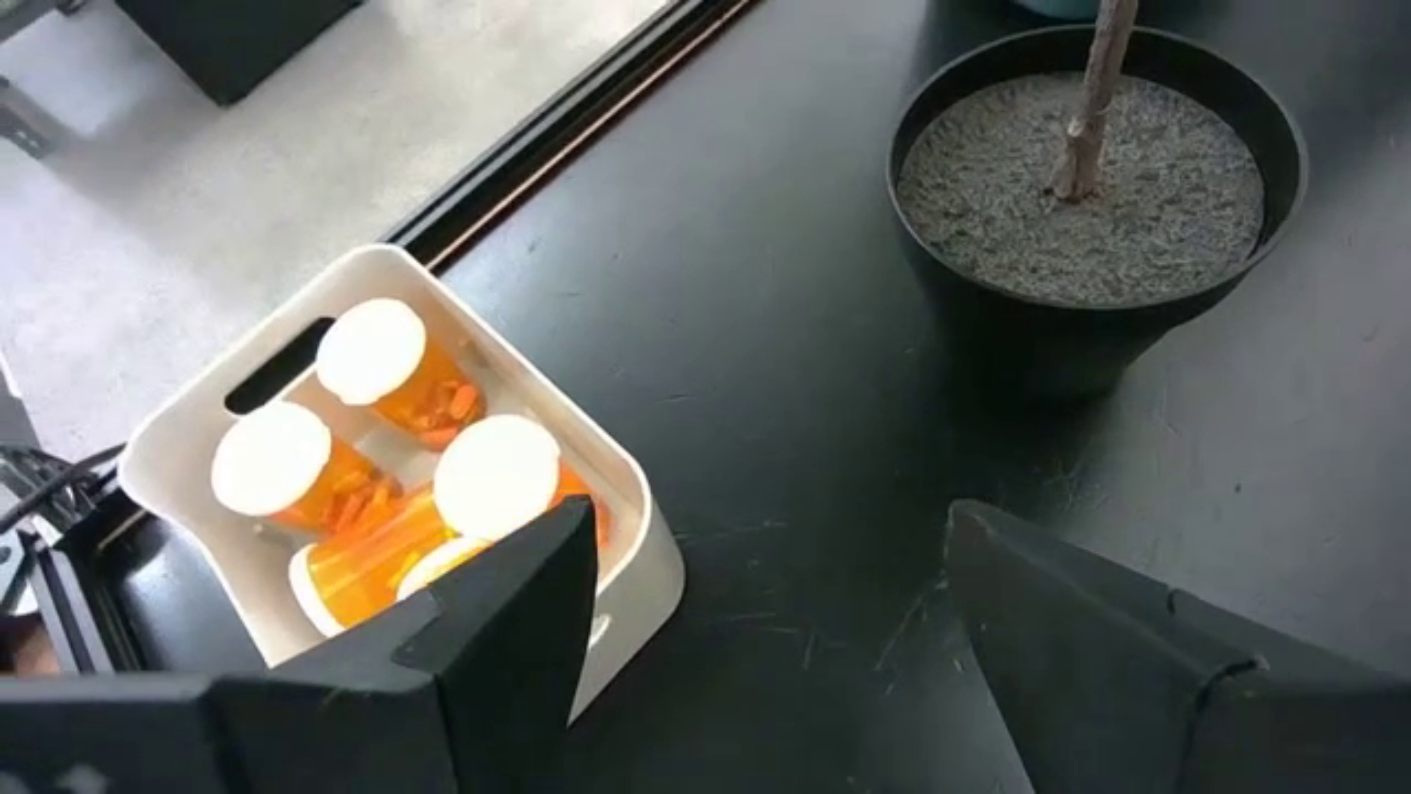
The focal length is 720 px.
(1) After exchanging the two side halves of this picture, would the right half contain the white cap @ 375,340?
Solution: yes
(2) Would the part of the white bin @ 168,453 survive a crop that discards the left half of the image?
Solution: no
